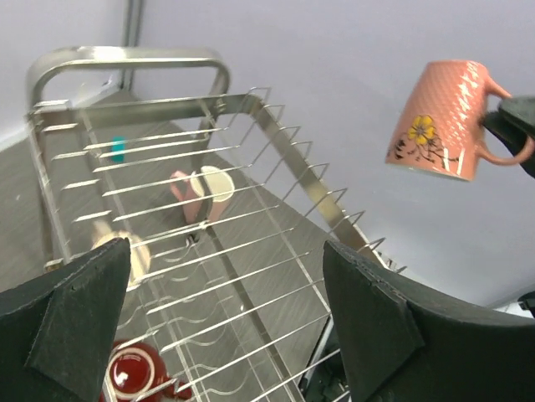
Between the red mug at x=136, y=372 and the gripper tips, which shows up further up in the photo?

The gripper tips.

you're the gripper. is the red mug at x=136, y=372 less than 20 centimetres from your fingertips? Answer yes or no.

No.

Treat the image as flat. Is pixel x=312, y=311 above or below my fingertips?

Below.

